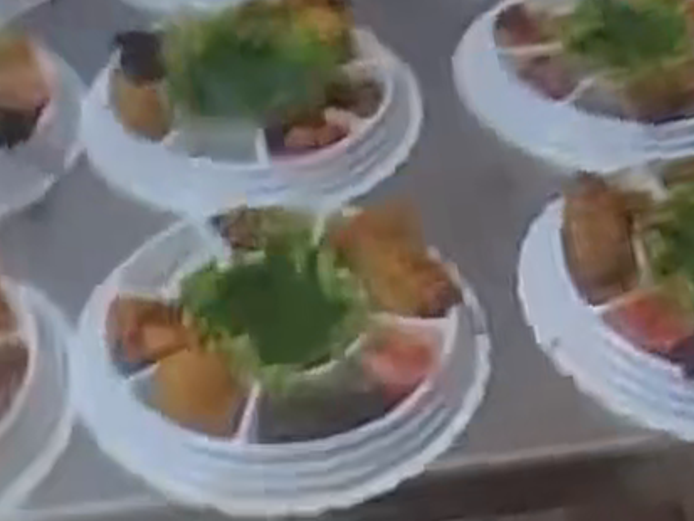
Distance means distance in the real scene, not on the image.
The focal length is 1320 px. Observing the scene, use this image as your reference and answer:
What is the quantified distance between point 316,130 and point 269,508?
0.304m

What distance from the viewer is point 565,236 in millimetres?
783

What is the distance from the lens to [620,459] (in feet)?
2.371

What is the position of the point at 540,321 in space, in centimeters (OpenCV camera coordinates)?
(11.3, 3.6, 77.2)

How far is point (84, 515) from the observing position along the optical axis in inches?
26.97

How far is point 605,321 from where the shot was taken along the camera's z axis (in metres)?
0.747

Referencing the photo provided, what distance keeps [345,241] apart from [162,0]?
1.299 feet

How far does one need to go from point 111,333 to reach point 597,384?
0.273 metres

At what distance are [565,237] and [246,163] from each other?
8.82 inches

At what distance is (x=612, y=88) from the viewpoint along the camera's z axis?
92.4 cm

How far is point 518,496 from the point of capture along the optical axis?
719mm

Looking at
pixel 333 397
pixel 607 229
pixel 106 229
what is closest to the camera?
pixel 333 397

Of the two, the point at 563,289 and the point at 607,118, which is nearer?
the point at 563,289

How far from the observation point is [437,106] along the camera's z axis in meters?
0.920

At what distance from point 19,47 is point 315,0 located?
9.12 inches

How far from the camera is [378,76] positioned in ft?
3.107

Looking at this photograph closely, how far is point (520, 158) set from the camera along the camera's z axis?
0.903 meters

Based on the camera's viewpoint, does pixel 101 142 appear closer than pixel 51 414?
No

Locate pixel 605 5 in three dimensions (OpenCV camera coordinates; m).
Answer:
(0.191, -0.188, 0.986)

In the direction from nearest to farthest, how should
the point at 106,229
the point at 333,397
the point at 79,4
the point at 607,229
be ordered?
the point at 333,397 → the point at 607,229 → the point at 106,229 → the point at 79,4

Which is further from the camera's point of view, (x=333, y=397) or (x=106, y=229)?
(x=106, y=229)

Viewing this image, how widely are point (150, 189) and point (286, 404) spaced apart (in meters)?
0.233

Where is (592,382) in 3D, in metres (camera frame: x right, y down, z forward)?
(0.137, 0.068, 0.743)
